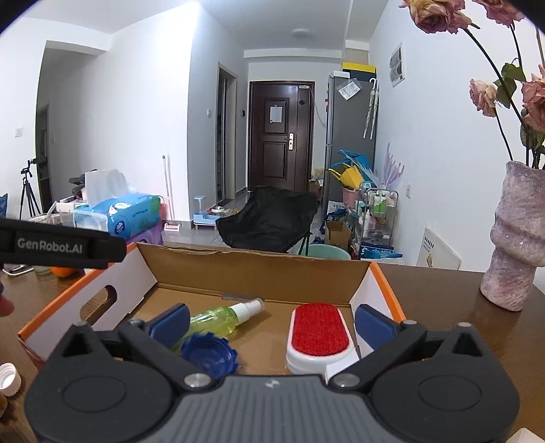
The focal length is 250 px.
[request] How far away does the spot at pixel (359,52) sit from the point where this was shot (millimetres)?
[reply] ~2597 millimetres
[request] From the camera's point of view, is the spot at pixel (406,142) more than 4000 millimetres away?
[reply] No
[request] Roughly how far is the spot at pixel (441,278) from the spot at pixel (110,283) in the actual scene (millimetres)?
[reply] ~537 millimetres
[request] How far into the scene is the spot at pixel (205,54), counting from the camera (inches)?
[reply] ~91.6 inches
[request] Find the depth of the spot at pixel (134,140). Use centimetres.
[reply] ~247.0 centimetres
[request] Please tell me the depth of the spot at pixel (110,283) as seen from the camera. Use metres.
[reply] ~0.265 metres
